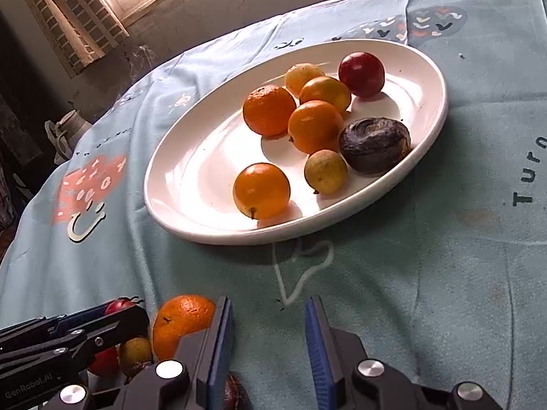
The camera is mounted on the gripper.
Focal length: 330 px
For my lab report, what is the width of the small yellow fruit @ x=325, y=172 (metres)? Tell me briefly. -> Close to 0.026 m.
Estimate depth: the small yellow fruit @ x=325, y=172. (Unit: metres) Tell me briefly. -> Estimated at 0.192 m.
Okay, the white plate versus the large orange @ x=185, y=315: which one's closer to the camera? Tell me briefly. -> The large orange, by the look of it.
